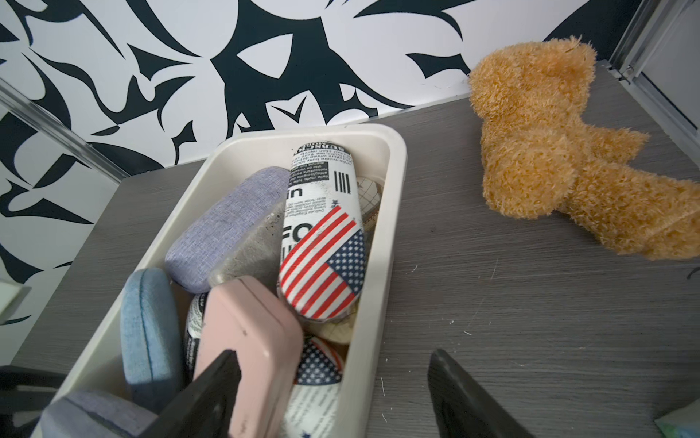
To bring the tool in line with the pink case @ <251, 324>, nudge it left.
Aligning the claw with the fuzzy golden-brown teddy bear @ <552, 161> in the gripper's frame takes 16.3 centimetres right and 4.2 centimetres up.
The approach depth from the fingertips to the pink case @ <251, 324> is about 4.3 centimetres.
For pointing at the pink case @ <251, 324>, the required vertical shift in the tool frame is down.
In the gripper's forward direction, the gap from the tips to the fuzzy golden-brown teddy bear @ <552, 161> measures 12.4 centimetres.
